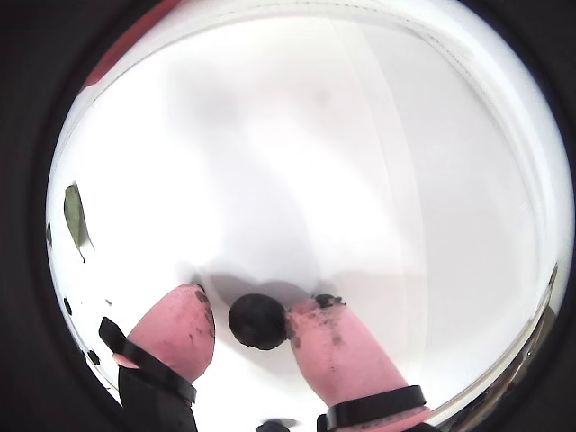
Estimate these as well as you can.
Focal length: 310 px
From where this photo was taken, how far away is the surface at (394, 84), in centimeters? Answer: Approximately 11.5 centimeters.
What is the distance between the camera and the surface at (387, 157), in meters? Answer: Maybe 0.118 meters.
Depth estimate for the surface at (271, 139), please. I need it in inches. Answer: Depth: 4.5 inches.
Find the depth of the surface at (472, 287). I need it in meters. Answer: It's roughly 0.125 meters from the lens.
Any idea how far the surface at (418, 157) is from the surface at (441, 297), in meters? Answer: Roughly 0.056 meters.
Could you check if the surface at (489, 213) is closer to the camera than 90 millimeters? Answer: no
